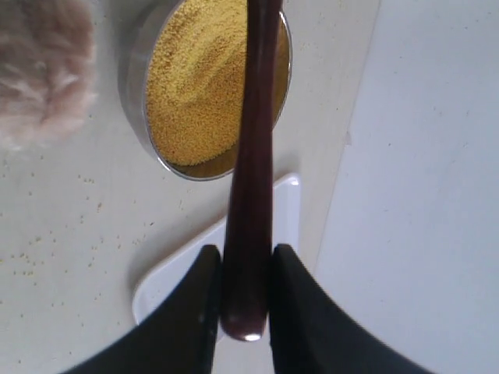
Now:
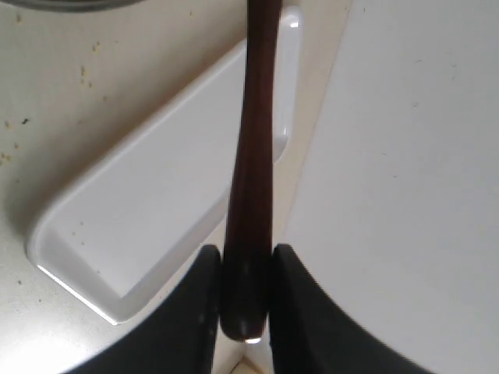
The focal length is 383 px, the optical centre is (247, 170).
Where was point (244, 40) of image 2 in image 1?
hidden
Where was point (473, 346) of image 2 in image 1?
out of view
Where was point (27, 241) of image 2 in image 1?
[133, 293]
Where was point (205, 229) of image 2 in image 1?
hidden
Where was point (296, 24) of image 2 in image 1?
[297, 183]
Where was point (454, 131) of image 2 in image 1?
[417, 262]
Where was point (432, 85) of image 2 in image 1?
[396, 227]
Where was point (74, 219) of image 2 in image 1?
[155, 287]
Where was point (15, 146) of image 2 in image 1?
[144, 236]
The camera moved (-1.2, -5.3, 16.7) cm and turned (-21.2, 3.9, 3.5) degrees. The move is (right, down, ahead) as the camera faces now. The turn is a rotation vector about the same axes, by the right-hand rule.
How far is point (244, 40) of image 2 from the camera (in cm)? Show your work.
In image 1: hidden, so can't triangulate
Estimated depth ≈ 27.4 cm
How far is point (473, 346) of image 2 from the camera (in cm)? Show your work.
In image 1: out of view, so can't triangulate
Estimated depth ≈ 55.7 cm
